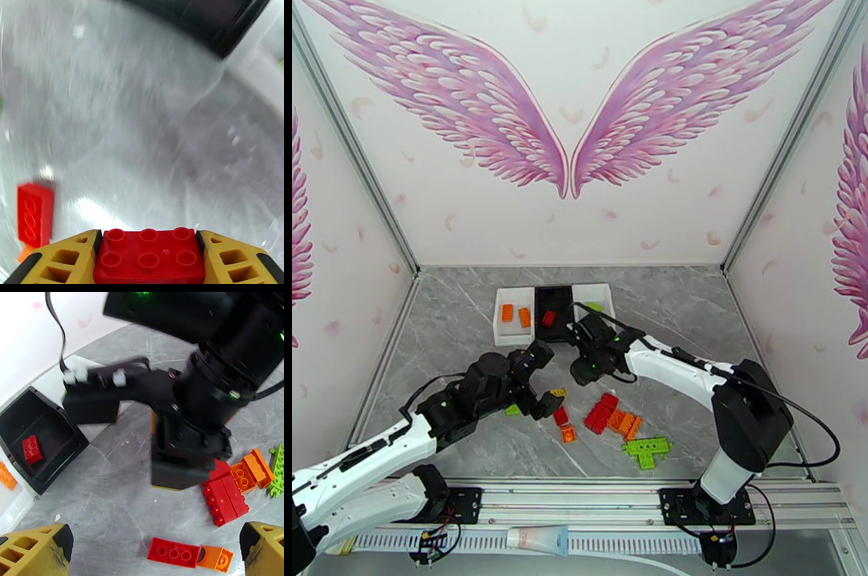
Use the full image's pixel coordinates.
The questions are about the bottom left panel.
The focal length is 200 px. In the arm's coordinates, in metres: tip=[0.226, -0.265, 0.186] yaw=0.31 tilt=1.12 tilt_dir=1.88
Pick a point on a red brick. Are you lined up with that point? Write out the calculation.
Red brick: pixel (173, 552)
Spot straight below the gripper: (157, 552)
Offset right in the picture: about 0.021 m
Offset up in the picture: about -0.001 m
Picture right, in the arm's axes = (cos(yaw), sin(yaw)) = (cos(0.31), sin(0.31)) = (0.952, 0.305)
Picture up, in the arm's axes = (-sin(yaw), cos(yaw)) = (-0.305, 0.952)
Move = offset right * picture right + offset up * picture up = 0.021 * (0.952, 0.305) + (-0.001) * (-0.305, 0.952) = (0.020, 0.005) m
Target = tip + move = (0.226, -0.265) + (0.020, 0.005) = (0.246, -0.260) m
Distance to move = sqrt(0.020^2 + 0.005^2) = 0.021 m
Lined up (within 0.02 m)? 0.021 >= 0.02, so no
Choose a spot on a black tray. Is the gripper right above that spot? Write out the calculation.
Black tray: pixel (55, 437)
Spot straight below the gripper: (157, 552)
Offset right in the picture: about -0.196 m
Offset up in the picture: about 0.192 m
Picture right, in the arm's axes = (cos(yaw), sin(yaw)) = (cos(0.31), sin(0.31)) = (0.952, 0.305)
Picture up, in the arm's axes = (-sin(yaw), cos(yaw)) = (-0.305, 0.952)
Move = offset right * picture right + offset up * picture up = -0.196 * (0.952, 0.305) + 0.192 * (-0.305, 0.952) = (-0.245, 0.123) m
Target = tip + move = (0.226, -0.265) + (-0.245, 0.123) = (-0.019, -0.142) m
Distance to move = sqrt((-0.245)^2 + 0.123^2) = 0.274 m
Lined up (within 0.02 m)? 0.274 >= 0.02, so no
